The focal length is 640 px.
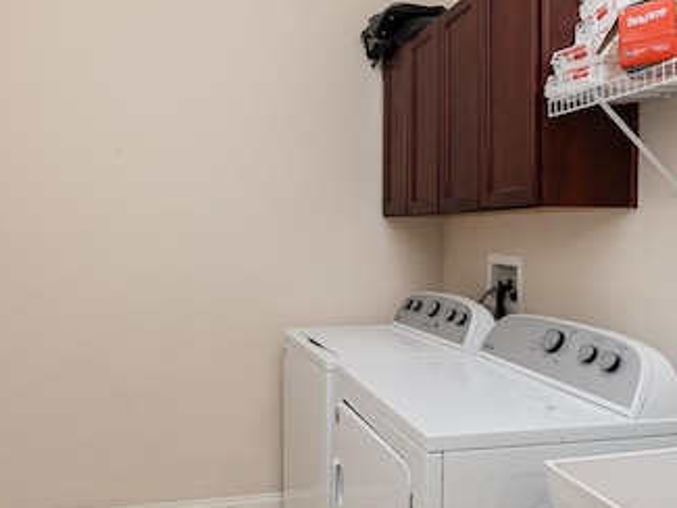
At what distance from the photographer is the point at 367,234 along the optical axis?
301 cm

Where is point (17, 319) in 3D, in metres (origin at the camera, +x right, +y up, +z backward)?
(-1.32, -0.26, -2.64)

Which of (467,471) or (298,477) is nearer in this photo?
(467,471)

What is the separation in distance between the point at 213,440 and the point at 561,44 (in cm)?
214

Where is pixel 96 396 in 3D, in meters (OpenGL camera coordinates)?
(-1.02, -0.60, -2.74)

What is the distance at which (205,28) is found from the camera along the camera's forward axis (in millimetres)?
2751

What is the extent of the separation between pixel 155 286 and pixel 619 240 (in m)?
1.85

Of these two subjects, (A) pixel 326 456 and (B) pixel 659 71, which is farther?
(A) pixel 326 456

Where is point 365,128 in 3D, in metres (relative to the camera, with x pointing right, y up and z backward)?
(0.13, 0.60, -2.98)

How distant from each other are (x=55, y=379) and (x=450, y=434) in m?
1.92

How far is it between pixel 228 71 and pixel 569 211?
157 centimetres

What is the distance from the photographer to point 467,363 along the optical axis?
2116 mm

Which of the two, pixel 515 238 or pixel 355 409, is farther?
pixel 515 238

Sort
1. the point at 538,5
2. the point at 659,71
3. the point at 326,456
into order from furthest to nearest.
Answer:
the point at 326,456, the point at 538,5, the point at 659,71

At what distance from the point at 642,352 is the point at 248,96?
1.93 meters

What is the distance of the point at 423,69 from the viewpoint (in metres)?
2.51

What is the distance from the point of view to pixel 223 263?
9.31ft

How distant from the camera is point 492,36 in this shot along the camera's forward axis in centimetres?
197

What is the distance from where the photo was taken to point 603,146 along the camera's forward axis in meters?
1.79

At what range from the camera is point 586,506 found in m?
1.12

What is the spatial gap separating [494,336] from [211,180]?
1383 millimetres

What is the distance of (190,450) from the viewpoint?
112 inches

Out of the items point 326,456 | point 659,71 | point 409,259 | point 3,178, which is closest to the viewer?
point 659,71
